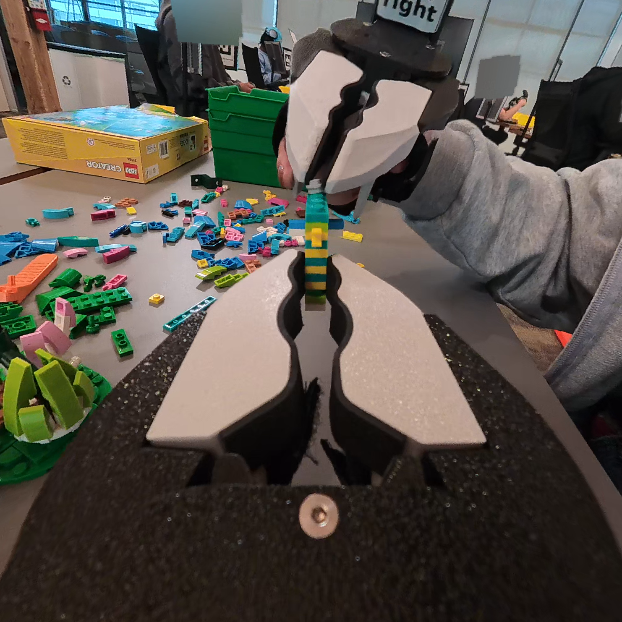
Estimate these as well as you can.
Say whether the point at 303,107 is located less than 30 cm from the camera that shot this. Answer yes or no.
yes
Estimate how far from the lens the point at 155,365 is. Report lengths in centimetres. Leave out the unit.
8.0
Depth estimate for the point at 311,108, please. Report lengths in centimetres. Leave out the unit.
13.5
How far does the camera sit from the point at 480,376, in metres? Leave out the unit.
0.078
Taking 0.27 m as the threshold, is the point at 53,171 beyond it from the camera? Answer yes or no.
yes
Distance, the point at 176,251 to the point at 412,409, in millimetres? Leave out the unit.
315
